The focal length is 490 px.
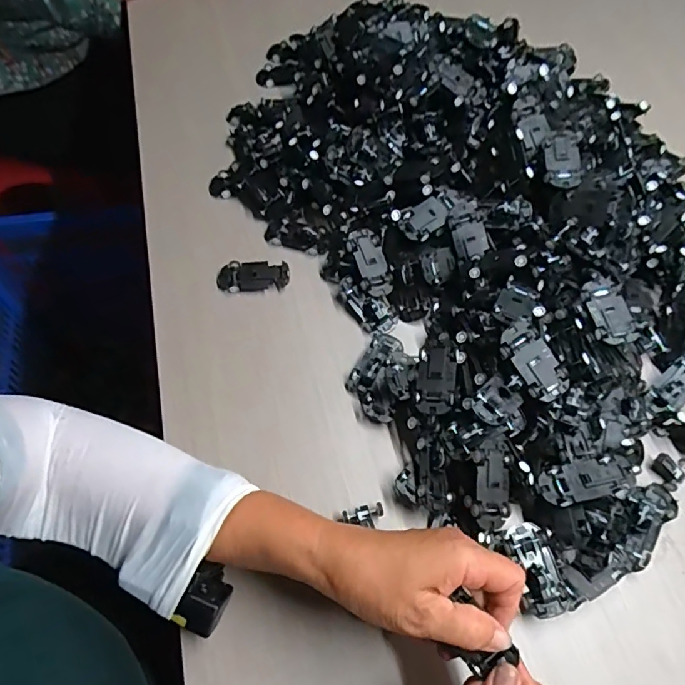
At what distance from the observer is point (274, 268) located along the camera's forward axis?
1.581 ft

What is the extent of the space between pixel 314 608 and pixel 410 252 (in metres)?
0.319

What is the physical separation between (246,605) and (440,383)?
0.219m

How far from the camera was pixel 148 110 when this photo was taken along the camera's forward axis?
95.1cm

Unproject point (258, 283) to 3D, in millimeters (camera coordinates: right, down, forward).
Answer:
(-80, -51, 477)

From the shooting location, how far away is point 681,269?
1.640 feet

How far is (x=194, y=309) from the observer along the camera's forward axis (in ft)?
1.497

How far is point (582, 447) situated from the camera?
1.258 ft

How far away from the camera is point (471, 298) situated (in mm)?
435

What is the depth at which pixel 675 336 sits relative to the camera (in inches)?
17.98

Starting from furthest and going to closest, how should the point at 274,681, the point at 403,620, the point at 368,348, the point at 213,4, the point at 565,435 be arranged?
the point at 213,4
the point at 368,348
the point at 565,435
the point at 274,681
the point at 403,620

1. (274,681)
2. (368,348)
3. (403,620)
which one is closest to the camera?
(403,620)

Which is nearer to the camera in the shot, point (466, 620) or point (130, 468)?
point (466, 620)

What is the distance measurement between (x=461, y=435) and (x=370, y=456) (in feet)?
0.247

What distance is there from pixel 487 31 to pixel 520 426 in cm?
43.8

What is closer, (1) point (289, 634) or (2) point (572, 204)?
(1) point (289, 634)

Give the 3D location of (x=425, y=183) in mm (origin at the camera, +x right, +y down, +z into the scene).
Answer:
(77, -143, 489)

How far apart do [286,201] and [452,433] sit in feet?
0.964

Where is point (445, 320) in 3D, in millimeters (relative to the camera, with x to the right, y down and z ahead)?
(90, -15, 443)

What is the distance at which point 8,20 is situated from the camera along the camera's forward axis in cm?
91.0

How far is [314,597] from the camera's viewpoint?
32.9 cm

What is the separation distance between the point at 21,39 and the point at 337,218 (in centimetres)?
80.9

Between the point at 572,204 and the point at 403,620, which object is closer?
the point at 403,620
